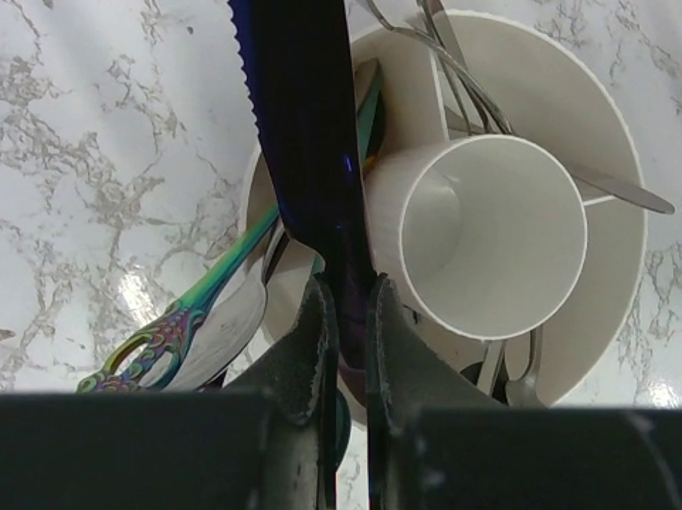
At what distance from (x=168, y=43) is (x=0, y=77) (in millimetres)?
71

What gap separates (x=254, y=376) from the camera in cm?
8.7

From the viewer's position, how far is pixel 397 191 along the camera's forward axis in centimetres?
16.6

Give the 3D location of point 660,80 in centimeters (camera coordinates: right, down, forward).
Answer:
(18.3, -10.0, 30.4)

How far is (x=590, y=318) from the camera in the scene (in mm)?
213

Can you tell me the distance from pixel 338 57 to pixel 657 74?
0.268m

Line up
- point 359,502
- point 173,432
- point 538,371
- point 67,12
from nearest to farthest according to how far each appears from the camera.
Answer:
point 173,432
point 538,371
point 67,12
point 359,502

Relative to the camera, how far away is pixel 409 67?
0.658 feet

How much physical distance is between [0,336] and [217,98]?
143 mm

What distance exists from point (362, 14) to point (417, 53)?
8.8cm

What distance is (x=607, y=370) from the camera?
31.8 centimetres

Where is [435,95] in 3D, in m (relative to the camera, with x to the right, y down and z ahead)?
(0.033, -0.056, 0.192)

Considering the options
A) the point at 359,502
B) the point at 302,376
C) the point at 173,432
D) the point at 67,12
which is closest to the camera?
the point at 173,432

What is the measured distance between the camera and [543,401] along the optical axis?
0.667ft

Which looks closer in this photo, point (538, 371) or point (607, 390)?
point (538, 371)

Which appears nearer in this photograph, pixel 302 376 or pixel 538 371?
pixel 302 376

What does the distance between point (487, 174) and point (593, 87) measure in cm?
5.0

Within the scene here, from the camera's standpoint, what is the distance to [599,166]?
0.704ft

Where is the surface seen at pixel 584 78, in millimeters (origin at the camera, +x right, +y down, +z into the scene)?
(90, -65, 199)

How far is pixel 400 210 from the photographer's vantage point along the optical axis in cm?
15.8

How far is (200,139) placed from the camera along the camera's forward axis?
10.16 inches

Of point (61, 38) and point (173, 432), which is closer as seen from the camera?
point (173, 432)

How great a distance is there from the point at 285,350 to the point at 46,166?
19.9 cm
